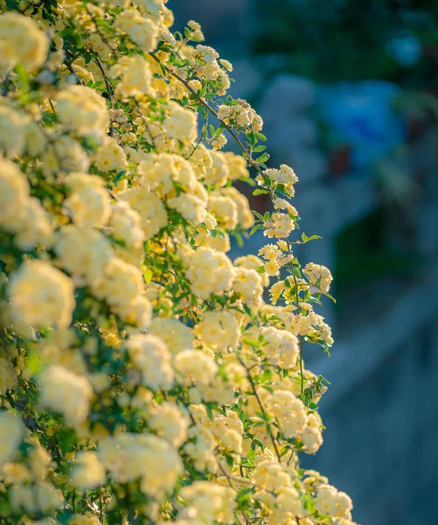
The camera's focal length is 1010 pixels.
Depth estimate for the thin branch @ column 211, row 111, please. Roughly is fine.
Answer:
1.4 metres
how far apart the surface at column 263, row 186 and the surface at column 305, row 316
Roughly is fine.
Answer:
0.2 metres
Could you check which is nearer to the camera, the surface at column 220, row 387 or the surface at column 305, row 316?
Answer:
The surface at column 220, row 387
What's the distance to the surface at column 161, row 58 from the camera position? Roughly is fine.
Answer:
1.4 metres
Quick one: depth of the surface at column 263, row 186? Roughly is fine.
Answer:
1.4 metres
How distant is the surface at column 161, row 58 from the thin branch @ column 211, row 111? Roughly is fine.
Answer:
0.1 metres
